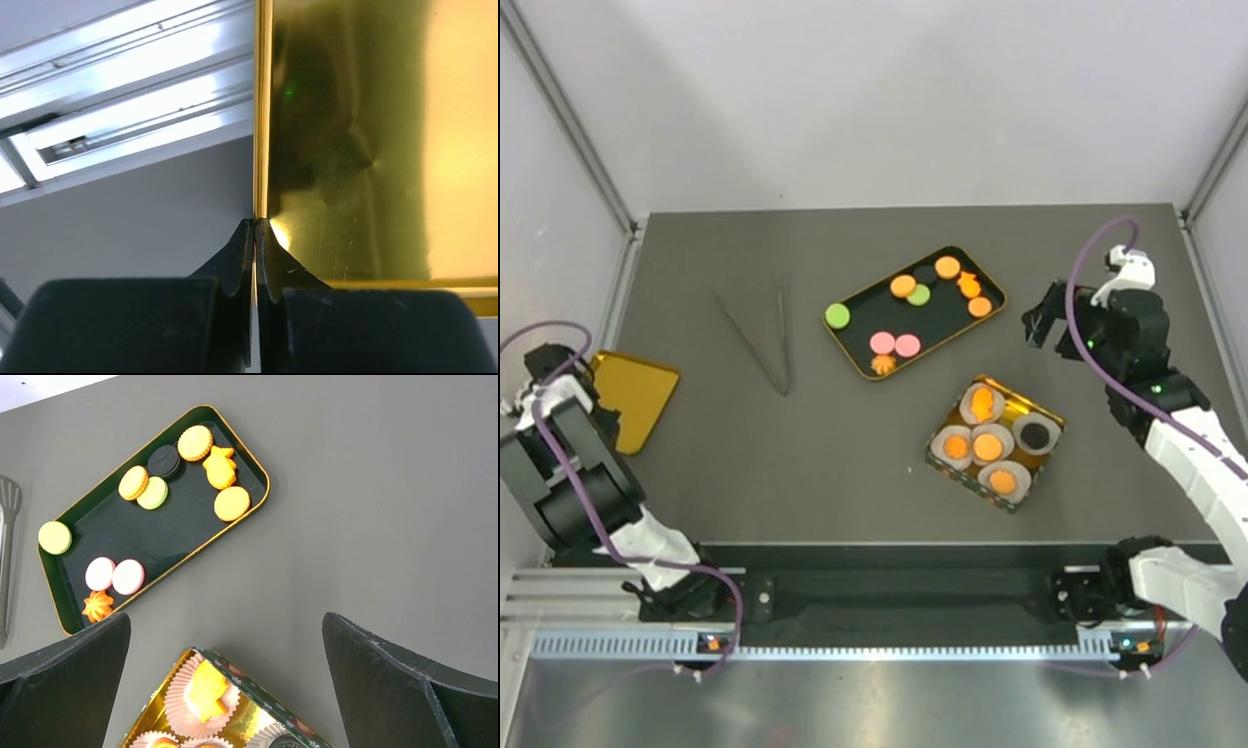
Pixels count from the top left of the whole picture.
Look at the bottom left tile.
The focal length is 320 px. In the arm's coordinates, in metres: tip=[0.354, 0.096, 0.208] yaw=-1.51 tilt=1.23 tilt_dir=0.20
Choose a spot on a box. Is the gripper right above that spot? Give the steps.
Box: pixel (242, 722)
Going straight down, the gripper lands at: (296, 654)
Offset right in the picture ≈ -0.055 m
Offset up in the picture ≈ -0.063 m
Picture right, in the arm's axes = (cos(yaw), sin(yaw)) = (cos(-1.51), sin(-1.51)) = (0.061, -0.998)
Picture up, in the arm's axes = (-sin(yaw), cos(yaw)) = (0.998, 0.061)
Move = offset right × picture right + offset up × picture up = -0.055 × (0.061, -0.998) + (-0.063) × (0.998, 0.061) = (-0.066, 0.051) m
Target = tip + move = (0.354, 0.096) + (-0.066, 0.051) = (0.288, 0.147) m
Distance to move = √((-0.066)² + 0.051²) = 0.083 m
Lined up (within 0.02 m)? 0.083 ≥ 0.02, so no
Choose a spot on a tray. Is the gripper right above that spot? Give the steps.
Tray: pixel (135, 532)
Going straight down, the gripper lands at: (296, 654)
Offset right in the picture ≈ -0.200 m
Offset up in the picture ≈ 0.163 m
Picture right, in the arm's axes = (cos(yaw), sin(yaw)) = (cos(-1.51), sin(-1.51)) = (0.061, -0.998)
Picture up, in the arm's axes = (-sin(yaw), cos(yaw)) = (0.998, 0.061)
Move = offset right × picture right + offset up × picture up = -0.200 × (0.061, -0.998) + 0.163 × (0.998, 0.061) = (0.150, 0.210) m
Target = tip + move = (0.354, 0.096) + (0.150, 0.210) = (0.504, 0.306) m
Distance to move = √(0.150² + 0.210²) = 0.258 m
Lined up (within 0.02 m)? 0.258 ≥ 0.02, so no
